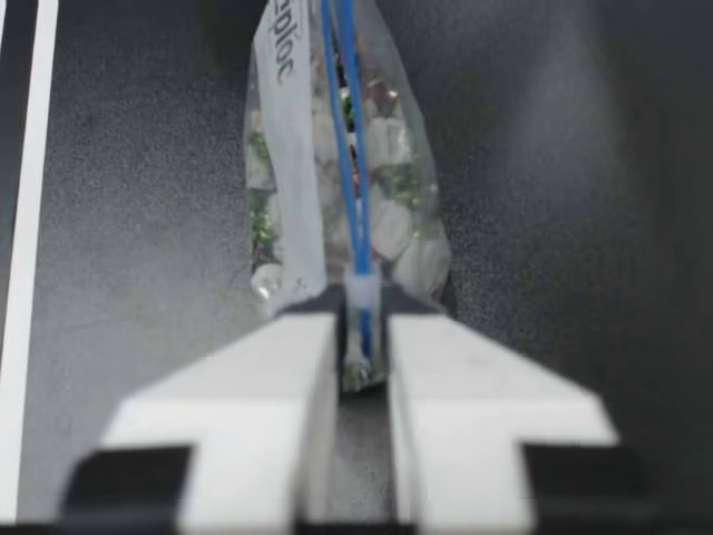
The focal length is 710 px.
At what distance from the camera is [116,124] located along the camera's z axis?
0.337 meters

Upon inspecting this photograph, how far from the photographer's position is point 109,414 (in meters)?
0.288

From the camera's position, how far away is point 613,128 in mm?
334

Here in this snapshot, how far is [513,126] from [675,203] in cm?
8.1

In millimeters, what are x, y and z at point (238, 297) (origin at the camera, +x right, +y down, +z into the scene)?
(-49, 8, 305)

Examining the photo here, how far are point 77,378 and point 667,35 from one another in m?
0.322

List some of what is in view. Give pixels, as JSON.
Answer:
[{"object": "pale slider", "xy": [361, 297]}]

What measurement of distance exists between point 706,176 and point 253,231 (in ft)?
0.679

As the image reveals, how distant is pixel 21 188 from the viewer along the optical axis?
32.6 centimetres

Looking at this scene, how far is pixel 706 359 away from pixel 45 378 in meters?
0.274

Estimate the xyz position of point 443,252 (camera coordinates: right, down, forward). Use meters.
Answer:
(0.037, -0.010, 0.288)

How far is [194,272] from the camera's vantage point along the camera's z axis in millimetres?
309

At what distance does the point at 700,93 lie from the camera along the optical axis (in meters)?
0.341

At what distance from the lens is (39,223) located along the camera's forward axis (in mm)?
319

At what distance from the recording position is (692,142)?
33.1 centimetres
